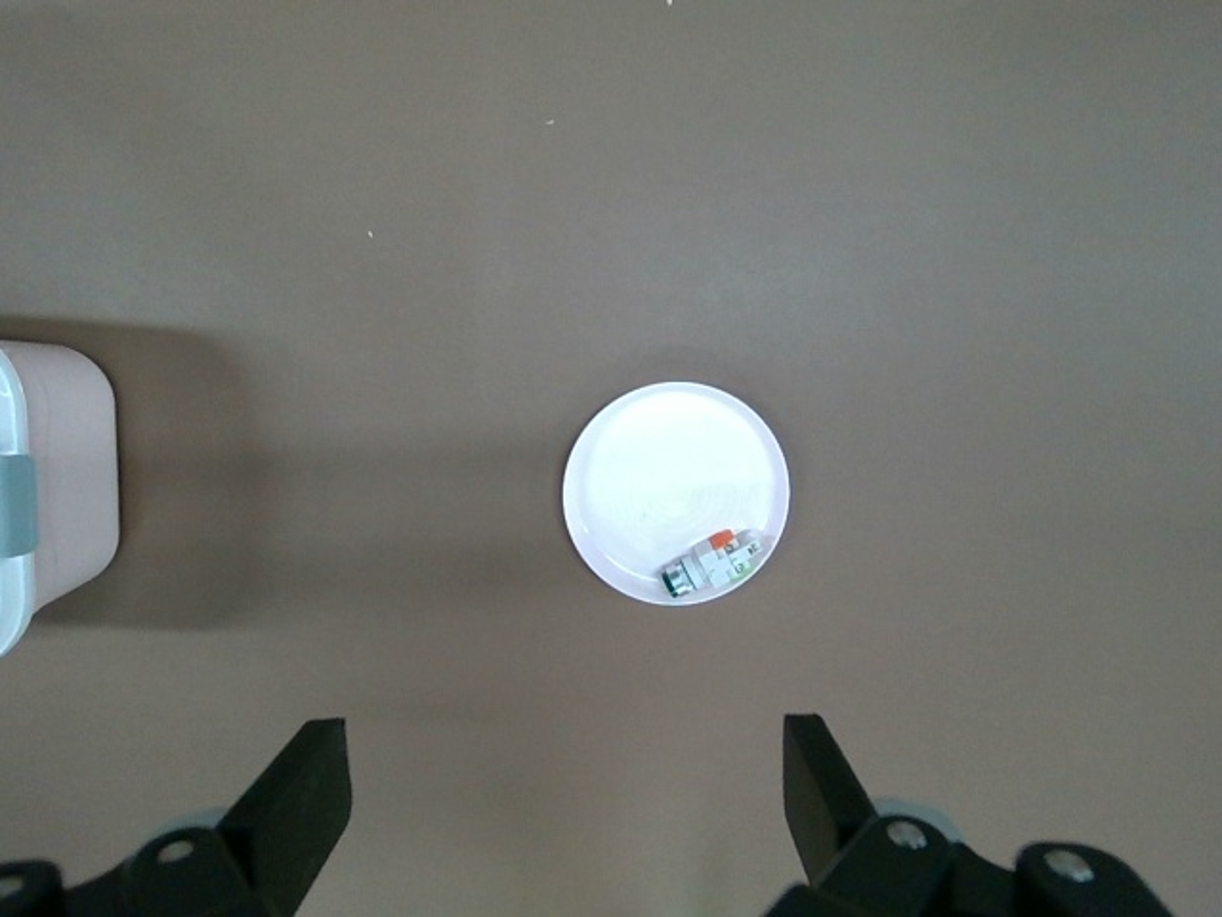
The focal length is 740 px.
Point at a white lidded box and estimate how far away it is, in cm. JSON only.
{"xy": [52, 490], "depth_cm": 50.7}
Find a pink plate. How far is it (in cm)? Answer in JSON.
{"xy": [650, 478], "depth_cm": 61.6}
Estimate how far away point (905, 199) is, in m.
0.585
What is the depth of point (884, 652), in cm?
64.0
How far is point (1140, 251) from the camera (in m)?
0.591
